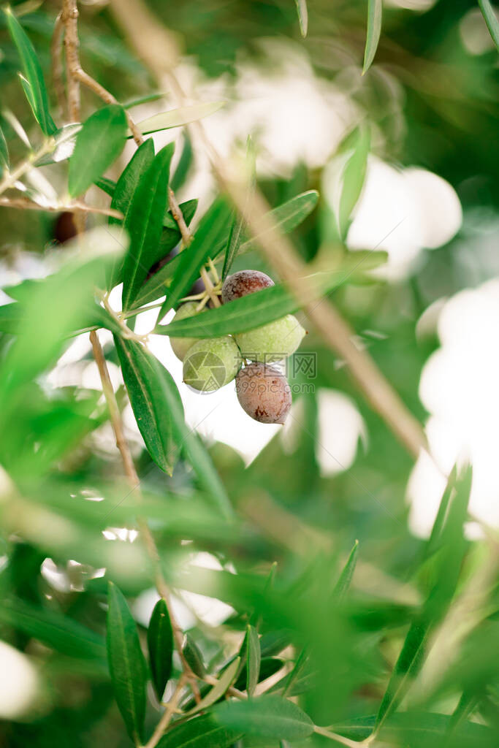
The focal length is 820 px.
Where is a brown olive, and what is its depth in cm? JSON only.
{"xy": [263, 393], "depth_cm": 25.6}
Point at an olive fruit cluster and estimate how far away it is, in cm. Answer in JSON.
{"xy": [240, 350], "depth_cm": 26.2}
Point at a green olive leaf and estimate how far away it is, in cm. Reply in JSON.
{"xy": [96, 147], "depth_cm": 22.0}
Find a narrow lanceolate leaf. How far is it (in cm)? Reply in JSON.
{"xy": [432, 600], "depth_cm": 20.4}
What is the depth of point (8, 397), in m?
0.168
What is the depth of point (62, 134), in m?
0.234
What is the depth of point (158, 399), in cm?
23.8
